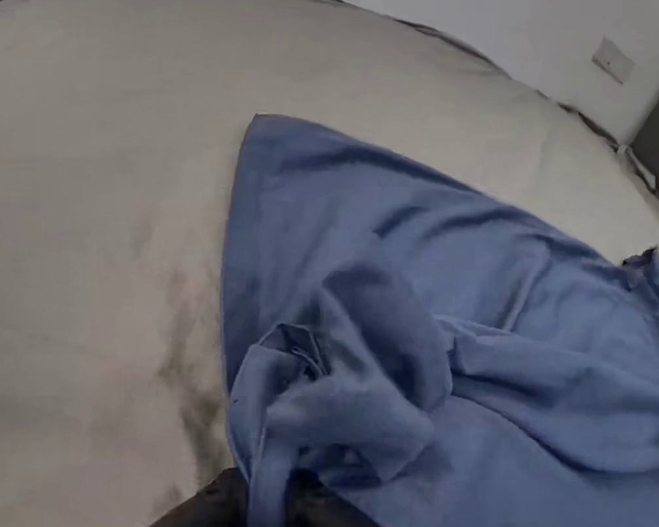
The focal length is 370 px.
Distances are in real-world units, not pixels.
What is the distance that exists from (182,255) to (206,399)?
3.17 inches

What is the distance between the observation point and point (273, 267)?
18.9 cm

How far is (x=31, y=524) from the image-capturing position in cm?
8.3

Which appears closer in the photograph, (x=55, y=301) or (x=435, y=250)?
(x=55, y=301)

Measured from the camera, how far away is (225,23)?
0.492 meters

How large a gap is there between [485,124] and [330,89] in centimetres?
25.2

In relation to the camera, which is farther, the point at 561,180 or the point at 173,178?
the point at 561,180

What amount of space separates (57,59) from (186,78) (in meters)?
0.176

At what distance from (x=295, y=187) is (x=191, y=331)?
0.390 ft

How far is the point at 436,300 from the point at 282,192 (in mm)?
114

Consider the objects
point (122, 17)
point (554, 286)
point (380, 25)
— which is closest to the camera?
point (554, 286)

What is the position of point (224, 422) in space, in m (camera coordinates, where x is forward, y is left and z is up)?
(0.139, 0.042, -0.065)

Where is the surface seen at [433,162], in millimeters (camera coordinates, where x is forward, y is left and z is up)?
(353, -103, 100)

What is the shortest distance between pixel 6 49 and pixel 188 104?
1.124 feet

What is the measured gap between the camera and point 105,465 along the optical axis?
0.361 ft

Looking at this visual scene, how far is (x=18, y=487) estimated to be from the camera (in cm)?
8.9

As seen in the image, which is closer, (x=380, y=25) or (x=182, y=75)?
(x=182, y=75)

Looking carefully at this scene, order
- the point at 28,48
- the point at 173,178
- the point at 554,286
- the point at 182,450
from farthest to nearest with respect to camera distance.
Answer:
the point at 28,48 > the point at 554,286 > the point at 173,178 > the point at 182,450

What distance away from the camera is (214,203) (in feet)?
0.723

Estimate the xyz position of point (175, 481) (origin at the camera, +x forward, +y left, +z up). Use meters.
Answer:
(0.117, 0.058, -0.084)

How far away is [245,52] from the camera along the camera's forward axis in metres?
0.415

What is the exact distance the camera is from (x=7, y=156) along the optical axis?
19.6 centimetres

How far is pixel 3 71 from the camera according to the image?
0.278 meters
